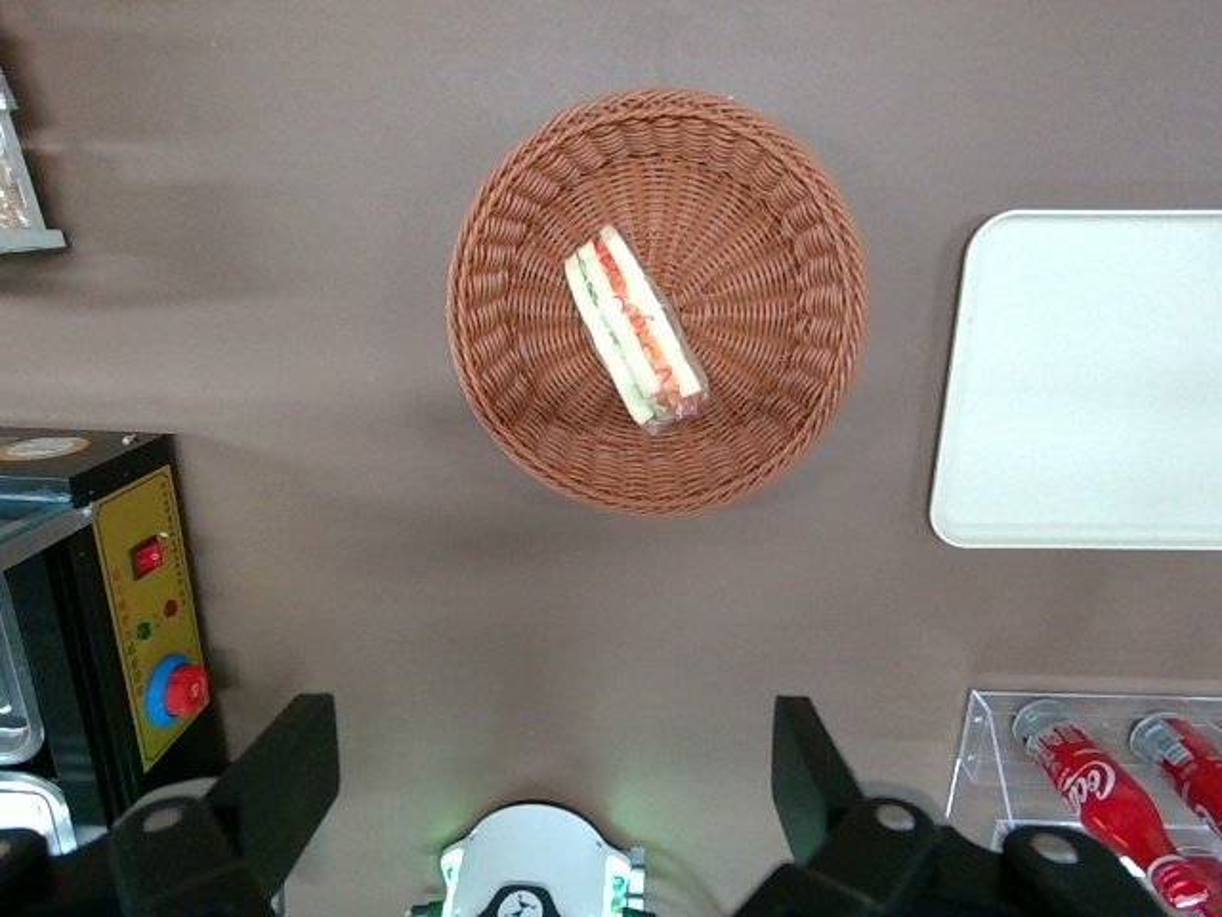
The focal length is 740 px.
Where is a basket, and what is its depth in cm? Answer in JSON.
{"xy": [764, 213], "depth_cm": 53.5}
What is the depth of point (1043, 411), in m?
0.584
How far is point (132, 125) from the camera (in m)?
0.541
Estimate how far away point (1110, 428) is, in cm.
58.7
